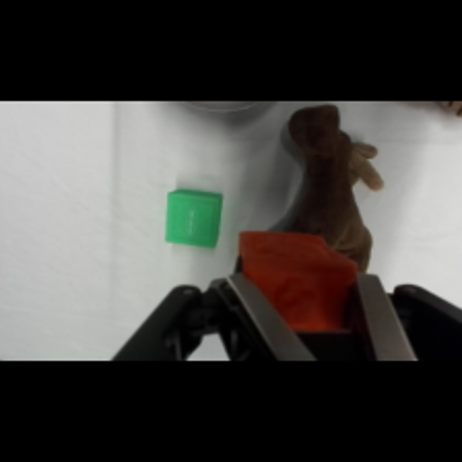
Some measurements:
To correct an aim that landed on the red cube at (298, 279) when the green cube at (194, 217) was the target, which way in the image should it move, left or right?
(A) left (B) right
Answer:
A
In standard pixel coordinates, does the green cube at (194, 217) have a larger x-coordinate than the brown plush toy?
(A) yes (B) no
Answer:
B
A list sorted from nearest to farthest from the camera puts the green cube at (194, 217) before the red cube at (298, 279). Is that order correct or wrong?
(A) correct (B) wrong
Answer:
B
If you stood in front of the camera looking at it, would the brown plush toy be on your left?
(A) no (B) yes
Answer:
B
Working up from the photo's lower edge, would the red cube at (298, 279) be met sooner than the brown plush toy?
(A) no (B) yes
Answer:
B
